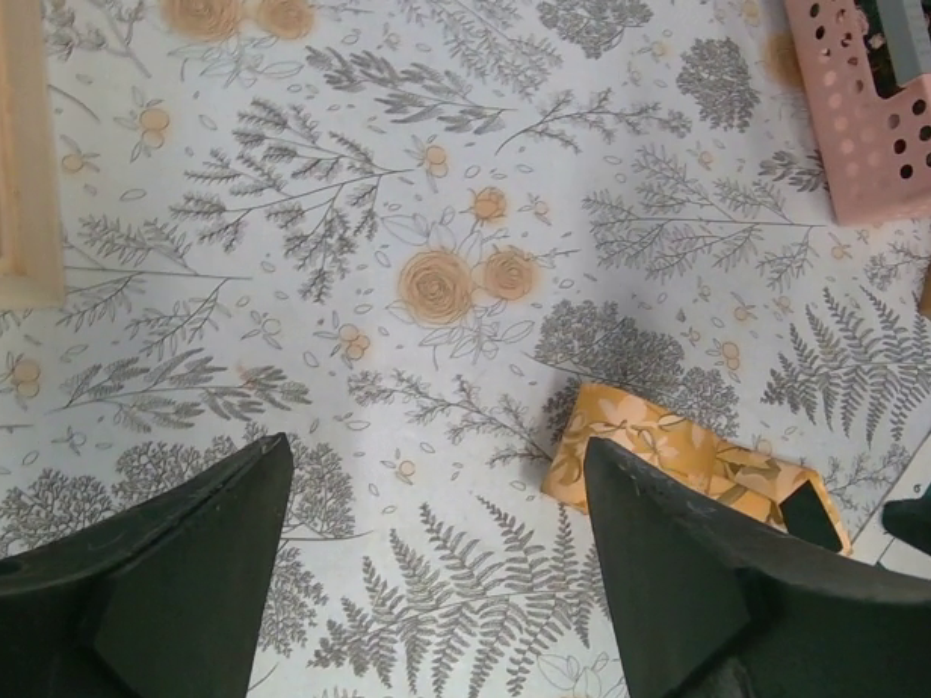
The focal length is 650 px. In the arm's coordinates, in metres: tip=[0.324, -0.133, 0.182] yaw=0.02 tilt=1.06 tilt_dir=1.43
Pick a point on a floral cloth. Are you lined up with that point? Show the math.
Floral cloth: pixel (436, 207)
Where the gripper would land, going straight down: (339, 463)
Offset right in the picture ≈ 0.047 m
Offset up in the picture ≈ 0.133 m
Picture right, in the arm's axes = (cos(yaw), sin(yaw)) = (cos(0.02), sin(0.02)) = (1.000, 0.020)
Picture up, in the arm's axes = (-sin(yaw), cos(yaw)) = (-0.020, 1.000)
Move = offset right × picture right + offset up × picture up = 0.047 × (1.000, 0.020) + 0.133 × (-0.020, 1.000) = (0.044, 0.134) m
Target = tip + move = (0.324, -0.133) + (0.044, 0.134) = (0.368, 0.001) m
Distance to move = √(0.044² + 0.134²) = 0.141 m
Lined up (within 0.02 m)? 0.141 ≥ 0.02, so no
